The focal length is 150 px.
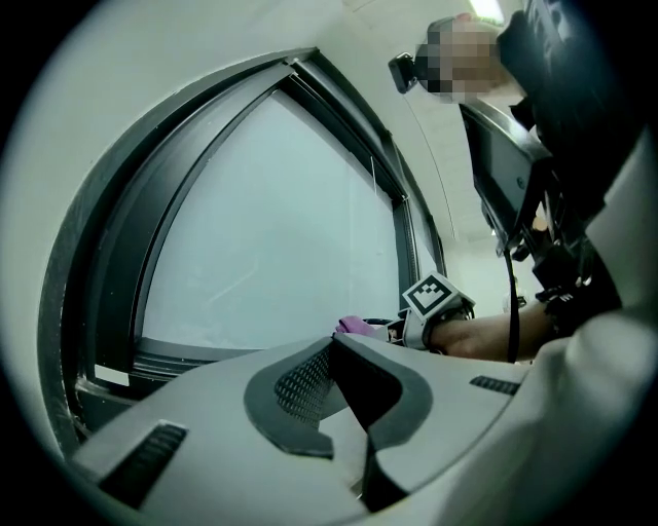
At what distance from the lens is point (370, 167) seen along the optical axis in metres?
0.624

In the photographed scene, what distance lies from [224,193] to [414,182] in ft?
5.953

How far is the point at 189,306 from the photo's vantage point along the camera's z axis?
16.5 centimetres

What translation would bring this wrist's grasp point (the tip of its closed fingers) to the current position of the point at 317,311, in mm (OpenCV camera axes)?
(-37, 55, 216)

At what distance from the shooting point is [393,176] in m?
0.654

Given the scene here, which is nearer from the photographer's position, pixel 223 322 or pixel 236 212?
pixel 223 322

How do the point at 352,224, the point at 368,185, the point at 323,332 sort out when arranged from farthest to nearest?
the point at 368,185, the point at 352,224, the point at 323,332

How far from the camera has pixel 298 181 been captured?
1.139 feet

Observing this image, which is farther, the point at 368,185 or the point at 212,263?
the point at 368,185

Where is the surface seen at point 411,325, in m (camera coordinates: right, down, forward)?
(0.111, 0.086, 0.189)

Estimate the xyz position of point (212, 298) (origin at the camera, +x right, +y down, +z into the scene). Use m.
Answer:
(-0.172, 0.053, 0.191)

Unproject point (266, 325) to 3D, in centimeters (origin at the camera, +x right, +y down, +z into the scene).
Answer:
(-10.8, 10.7, 24.2)

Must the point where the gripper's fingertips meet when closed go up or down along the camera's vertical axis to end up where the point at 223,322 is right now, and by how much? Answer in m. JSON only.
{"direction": "down", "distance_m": 0.035}

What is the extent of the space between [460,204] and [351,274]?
2.548 metres

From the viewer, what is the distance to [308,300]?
0.317 m

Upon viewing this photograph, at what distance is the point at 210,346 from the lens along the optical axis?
172 mm

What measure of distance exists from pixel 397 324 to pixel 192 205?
367 millimetres

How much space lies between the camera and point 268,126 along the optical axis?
296 millimetres

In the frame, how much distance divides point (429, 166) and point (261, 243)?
179.9 cm

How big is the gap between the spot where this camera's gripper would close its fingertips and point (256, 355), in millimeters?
61

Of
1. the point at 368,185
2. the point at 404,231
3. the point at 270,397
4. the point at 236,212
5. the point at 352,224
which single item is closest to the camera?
the point at 270,397

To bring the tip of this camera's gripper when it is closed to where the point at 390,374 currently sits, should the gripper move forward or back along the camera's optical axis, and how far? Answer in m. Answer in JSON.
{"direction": "back", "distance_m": 0.050}

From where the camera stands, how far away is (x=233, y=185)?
235mm

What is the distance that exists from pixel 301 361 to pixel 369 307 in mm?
440

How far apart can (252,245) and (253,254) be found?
1.6cm

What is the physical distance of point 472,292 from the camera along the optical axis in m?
2.212

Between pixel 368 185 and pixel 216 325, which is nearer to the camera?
pixel 216 325
